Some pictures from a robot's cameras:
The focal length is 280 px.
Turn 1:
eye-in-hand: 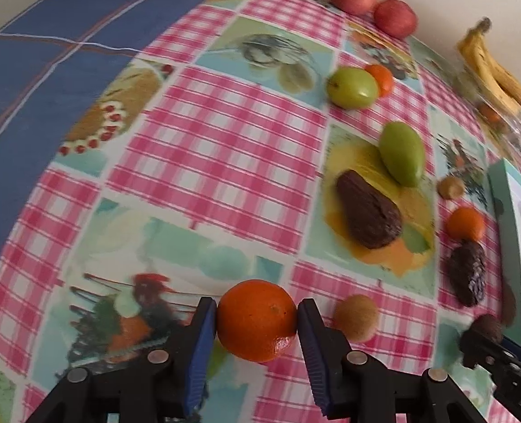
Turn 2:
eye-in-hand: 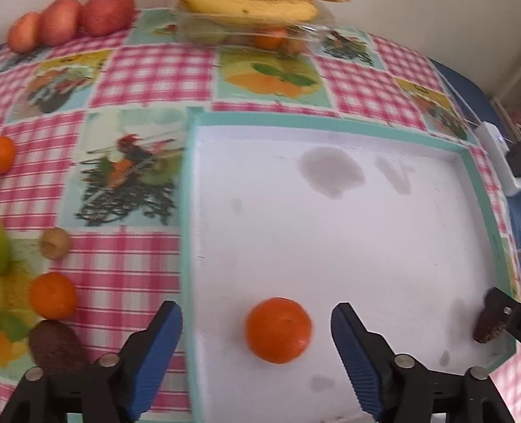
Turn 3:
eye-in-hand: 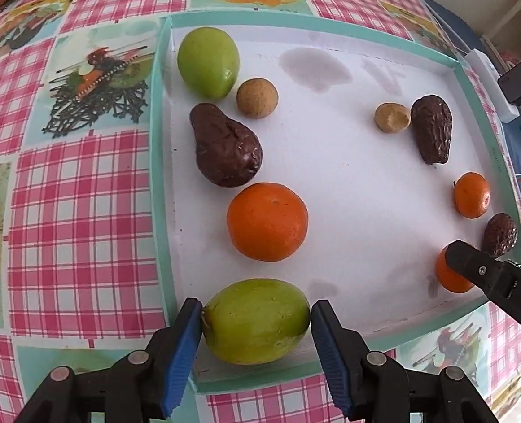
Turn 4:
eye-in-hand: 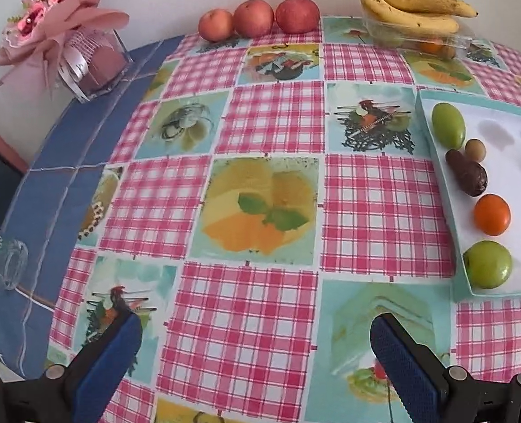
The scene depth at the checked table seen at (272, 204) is 25.6 centimeters.
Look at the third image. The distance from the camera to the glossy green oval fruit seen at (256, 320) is 10.1 centimeters.
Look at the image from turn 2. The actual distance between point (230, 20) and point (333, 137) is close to 16.1 centimeters.
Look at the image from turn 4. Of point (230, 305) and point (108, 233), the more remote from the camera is point (108, 233).
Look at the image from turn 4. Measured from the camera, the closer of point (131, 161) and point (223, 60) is point (131, 161).
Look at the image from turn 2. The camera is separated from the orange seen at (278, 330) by 13.6 centimeters.
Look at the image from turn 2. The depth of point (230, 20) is 23.2 centimeters.
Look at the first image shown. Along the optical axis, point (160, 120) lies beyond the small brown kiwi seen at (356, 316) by 4.2 centimeters.
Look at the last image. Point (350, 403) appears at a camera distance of 15.7 centimeters.
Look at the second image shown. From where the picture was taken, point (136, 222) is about 18.1 centimeters away.
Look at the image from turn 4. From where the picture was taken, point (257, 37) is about 42.8 centimeters away.
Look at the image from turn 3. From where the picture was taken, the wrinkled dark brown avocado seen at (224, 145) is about 12.5 centimeters away.
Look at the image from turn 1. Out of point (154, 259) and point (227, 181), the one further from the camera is point (227, 181).
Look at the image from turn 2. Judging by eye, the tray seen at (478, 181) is 22.9 centimeters from the camera.
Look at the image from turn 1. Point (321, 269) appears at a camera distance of 15.7 centimeters.
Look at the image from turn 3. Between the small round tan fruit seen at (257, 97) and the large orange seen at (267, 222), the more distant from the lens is the small round tan fruit.
